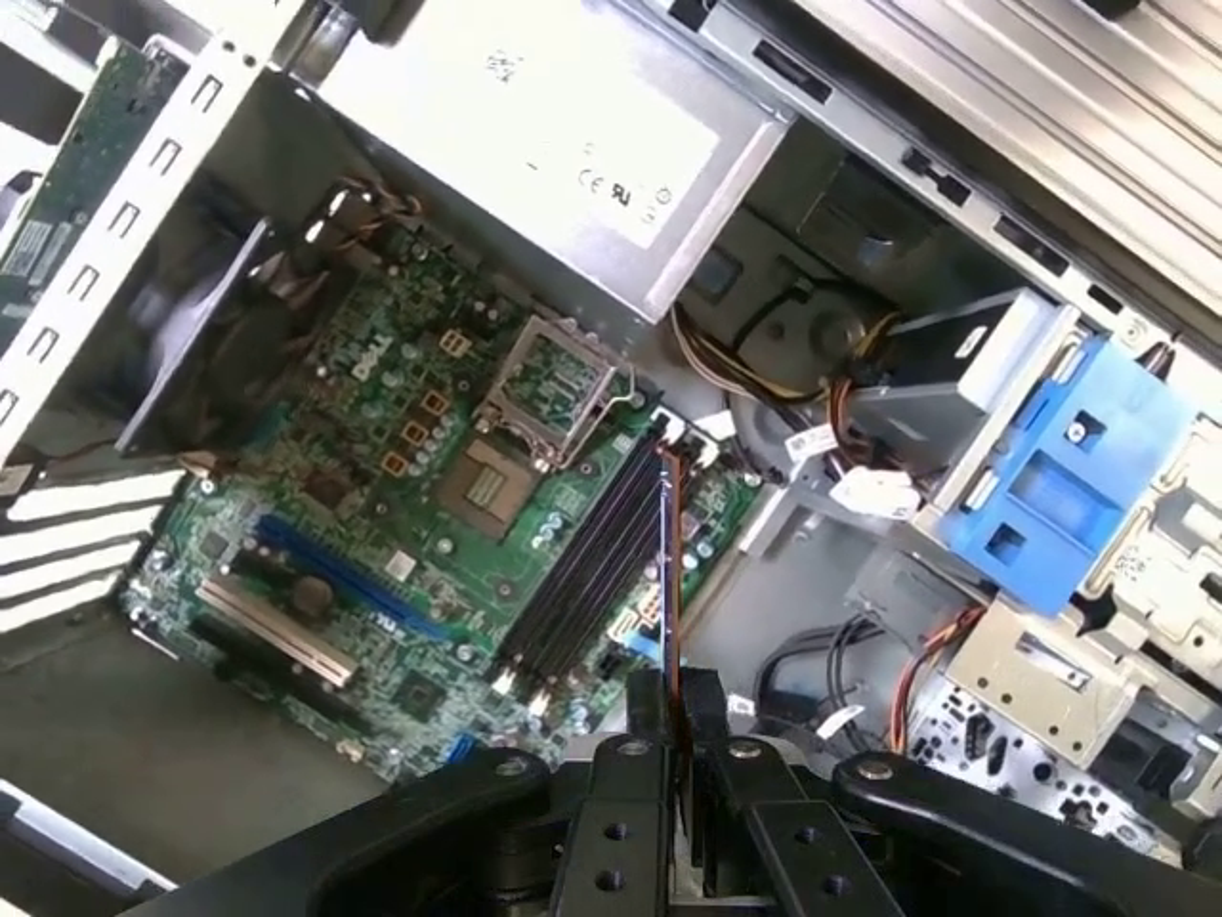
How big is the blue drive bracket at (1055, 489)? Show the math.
Actual span ~ 8.1 cm
Endpoints: (991, 579), (1143, 368)
Span in the image = sqrt((1143 - 991)**2 + (579 - 368)**2) = 260 px
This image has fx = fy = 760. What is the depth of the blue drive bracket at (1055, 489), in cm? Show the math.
Depth = focal length * actual span / span in the image = 760 * 8.1 / 260 = 23.7 cm
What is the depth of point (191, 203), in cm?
23.0
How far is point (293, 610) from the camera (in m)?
0.382
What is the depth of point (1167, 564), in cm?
24.8
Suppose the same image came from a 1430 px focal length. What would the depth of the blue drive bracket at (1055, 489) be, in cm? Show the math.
Depth = focal length * actual span / span in the image = 1430 * 8.1 / 260 = 44.5 cm
